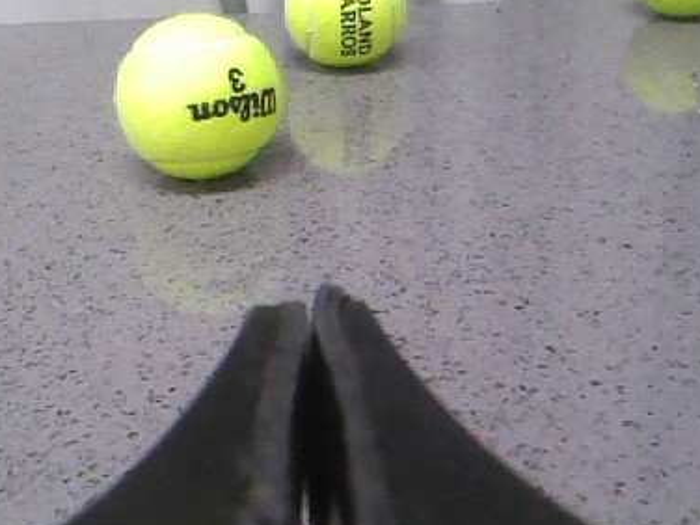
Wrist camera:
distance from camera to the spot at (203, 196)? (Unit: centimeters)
roughly 36.5cm
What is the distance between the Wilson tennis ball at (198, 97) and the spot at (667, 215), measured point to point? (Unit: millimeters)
roughly 179mm
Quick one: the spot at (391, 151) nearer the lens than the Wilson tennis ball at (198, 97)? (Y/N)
N
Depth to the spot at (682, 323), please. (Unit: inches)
roughly 11.1in
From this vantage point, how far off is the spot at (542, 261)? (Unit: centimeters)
roughly 31.5cm
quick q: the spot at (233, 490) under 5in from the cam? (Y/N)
Y
